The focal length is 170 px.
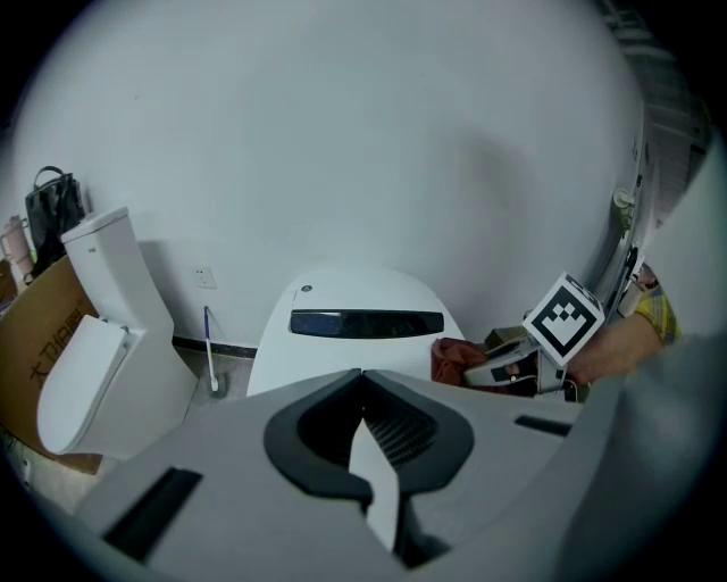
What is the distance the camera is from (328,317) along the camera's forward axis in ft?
0.95

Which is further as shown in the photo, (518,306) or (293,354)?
(518,306)

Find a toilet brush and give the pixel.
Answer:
[211,357]

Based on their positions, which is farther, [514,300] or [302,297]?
[514,300]

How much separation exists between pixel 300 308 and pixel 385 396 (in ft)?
0.81

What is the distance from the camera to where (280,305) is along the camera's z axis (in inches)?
12.05

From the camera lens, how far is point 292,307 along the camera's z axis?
0.966ft

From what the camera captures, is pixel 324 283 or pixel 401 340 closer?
pixel 401 340

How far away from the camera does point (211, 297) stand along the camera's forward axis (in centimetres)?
48.0

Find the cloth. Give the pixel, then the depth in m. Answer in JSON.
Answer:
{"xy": [459, 359], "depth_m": 0.231}

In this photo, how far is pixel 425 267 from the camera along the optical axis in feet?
1.68

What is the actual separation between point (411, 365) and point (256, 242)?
1.531 feet

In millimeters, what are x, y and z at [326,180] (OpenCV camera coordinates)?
(-85, -250, 346)

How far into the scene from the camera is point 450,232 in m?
0.45

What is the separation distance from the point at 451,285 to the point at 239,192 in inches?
27.20

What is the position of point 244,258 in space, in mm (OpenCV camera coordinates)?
(-337, -89, 425)

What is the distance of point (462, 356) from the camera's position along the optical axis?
235 mm

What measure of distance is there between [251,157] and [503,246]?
2.570ft

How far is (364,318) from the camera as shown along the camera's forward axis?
299 mm
